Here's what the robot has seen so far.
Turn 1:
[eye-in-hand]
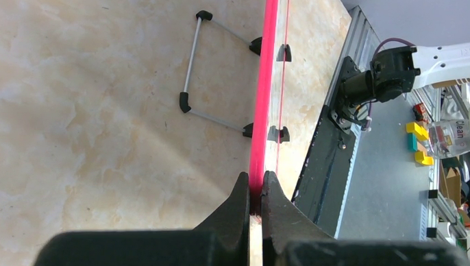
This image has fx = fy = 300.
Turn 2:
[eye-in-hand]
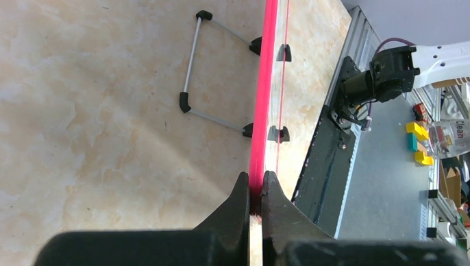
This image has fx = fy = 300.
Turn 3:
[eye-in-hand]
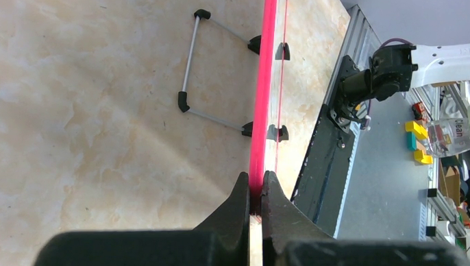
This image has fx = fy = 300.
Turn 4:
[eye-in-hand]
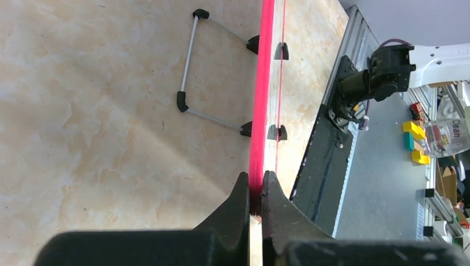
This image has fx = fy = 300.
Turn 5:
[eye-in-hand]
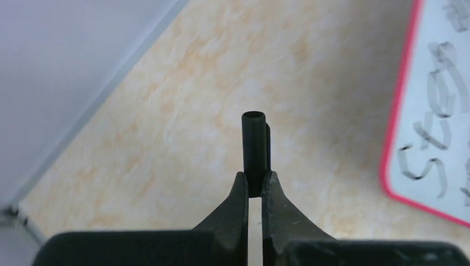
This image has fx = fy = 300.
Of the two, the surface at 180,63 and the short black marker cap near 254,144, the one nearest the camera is the short black marker cap near 254,144.
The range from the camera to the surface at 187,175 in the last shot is 528 millimetres.
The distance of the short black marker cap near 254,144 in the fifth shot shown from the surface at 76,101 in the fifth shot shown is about 550 millimetres.
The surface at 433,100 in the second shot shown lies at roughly 1038 millimetres from the camera.
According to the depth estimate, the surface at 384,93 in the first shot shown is 541 millimetres from the camera.
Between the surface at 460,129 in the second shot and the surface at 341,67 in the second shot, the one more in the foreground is the surface at 341,67 in the second shot.
